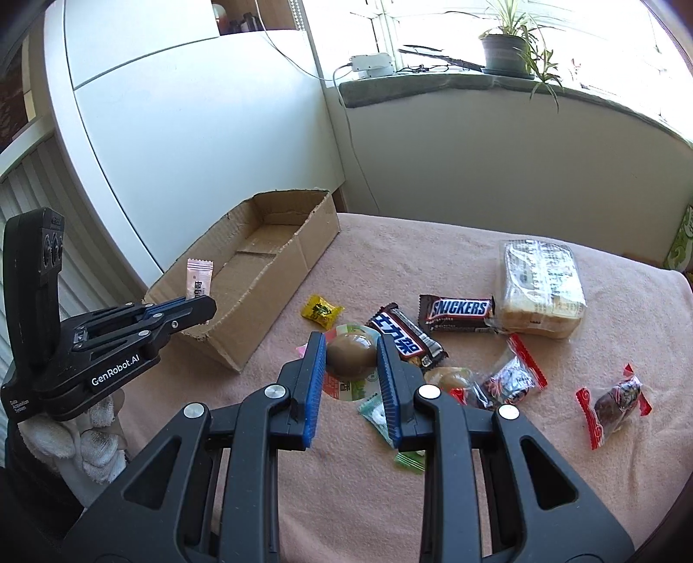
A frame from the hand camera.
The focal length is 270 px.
**For this image, is the camera closer to pixel 548,398 or not, when compared with pixel 201,149?**
yes

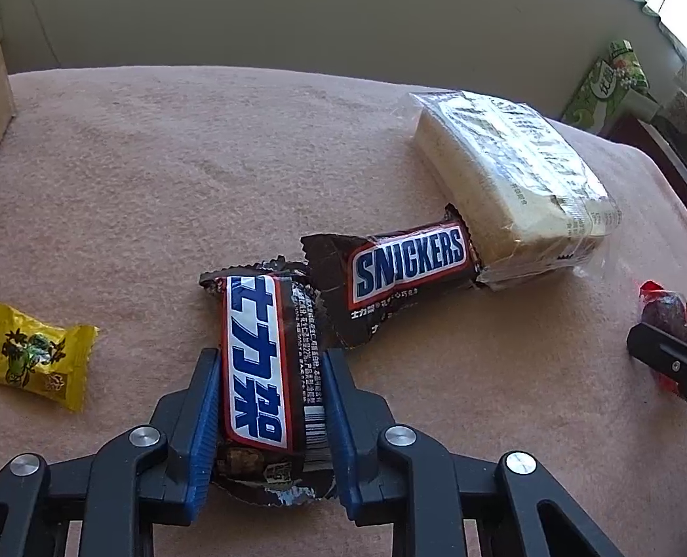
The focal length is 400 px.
**For this image, is the camera closer to pixel 31,456 or not, when compared with pixel 408,191?**
yes

